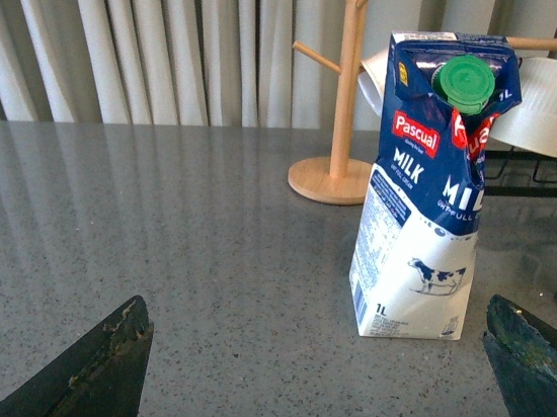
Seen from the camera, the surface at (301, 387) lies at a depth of 25.3 cm.
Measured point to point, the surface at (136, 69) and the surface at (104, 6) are 10.2 cm apart.
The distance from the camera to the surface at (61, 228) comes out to 41.6 cm.
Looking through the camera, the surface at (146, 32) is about 64.9 cm away.
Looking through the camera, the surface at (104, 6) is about 64.0 cm away.
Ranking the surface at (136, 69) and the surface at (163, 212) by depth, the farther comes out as the surface at (136, 69).
